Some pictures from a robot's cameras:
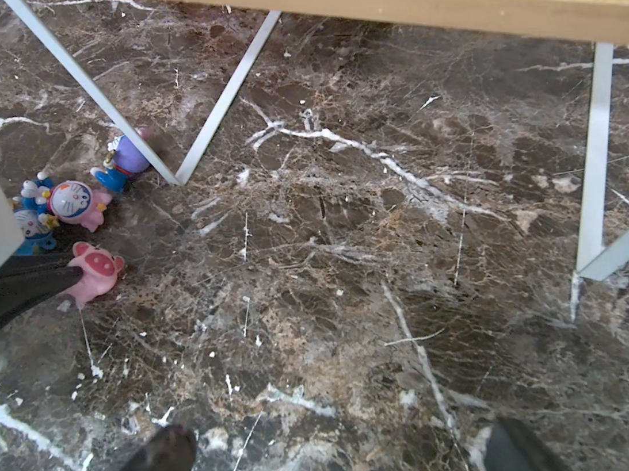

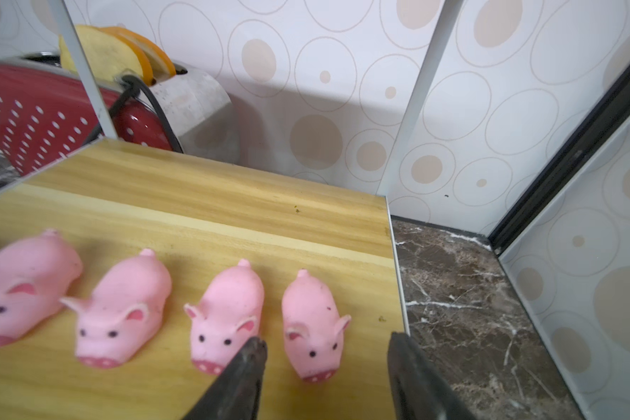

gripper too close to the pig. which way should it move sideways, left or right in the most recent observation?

right

